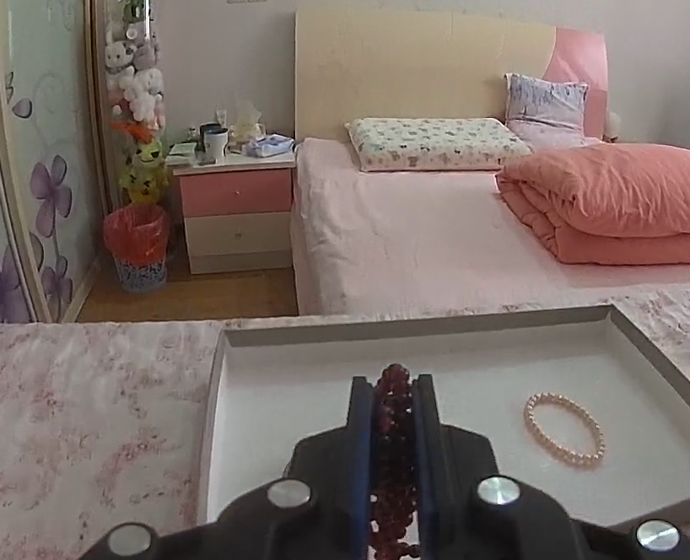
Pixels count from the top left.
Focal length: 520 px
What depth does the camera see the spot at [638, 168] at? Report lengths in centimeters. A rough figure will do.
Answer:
Its depth is about 120 centimeters.
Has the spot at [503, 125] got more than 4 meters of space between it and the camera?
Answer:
Nope
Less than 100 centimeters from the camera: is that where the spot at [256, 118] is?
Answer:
Nope
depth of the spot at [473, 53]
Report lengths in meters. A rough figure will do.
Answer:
Roughly 2.07 meters.
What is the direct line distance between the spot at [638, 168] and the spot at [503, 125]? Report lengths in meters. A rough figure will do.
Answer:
The distance is about 0.98 meters.
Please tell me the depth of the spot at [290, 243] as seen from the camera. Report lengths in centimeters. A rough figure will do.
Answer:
The spot at [290, 243] sits about 203 centimeters away.
